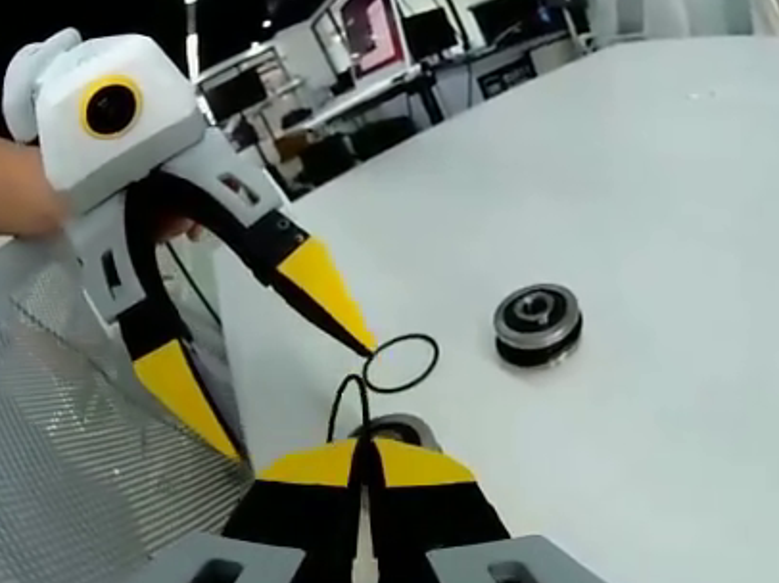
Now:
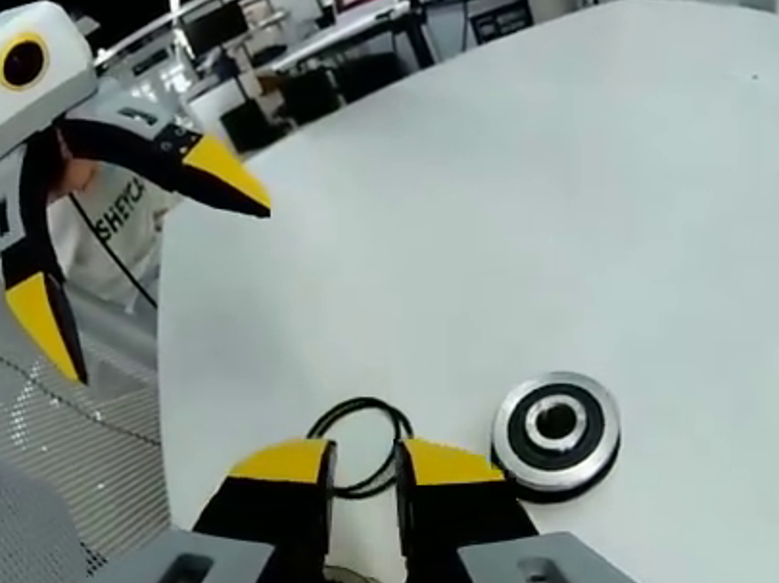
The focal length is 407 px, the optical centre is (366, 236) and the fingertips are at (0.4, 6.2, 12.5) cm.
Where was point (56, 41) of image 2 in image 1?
[152, 84]
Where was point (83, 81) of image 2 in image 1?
[185, 129]
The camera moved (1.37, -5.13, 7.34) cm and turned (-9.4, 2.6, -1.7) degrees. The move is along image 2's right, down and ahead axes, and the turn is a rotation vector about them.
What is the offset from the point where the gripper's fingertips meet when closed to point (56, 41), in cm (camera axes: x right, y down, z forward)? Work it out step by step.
Same point in image 1: (152, 84)
Lens distortion: too large to triangulate
Estimated depth ≈ 13.6 cm
Right of the camera ≈ -14.9 cm
Down from the camera ≈ -9.4 cm
Offset = (right, down, depth) - fingertips = (-14.9, -9.4, 13.6) - (0.4, 6.2, 12.5) = (-15.3, -15.6, 1.1) cm
Between the fingers? no
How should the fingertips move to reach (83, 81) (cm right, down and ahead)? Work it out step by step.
Same point in image 1: (185, 129)
Lens distortion: too large to triangulate
Estimated depth ≈ 16.3 cm
Right of the camera ≈ -14.8 cm
Down from the camera ≈ -8.1 cm
Offset = (right, down, depth) - fingertips = (-14.8, -8.1, 16.3) - (0.4, 6.2, 12.5) = (-15.2, -14.3, 3.8) cm
Between the fingers? no
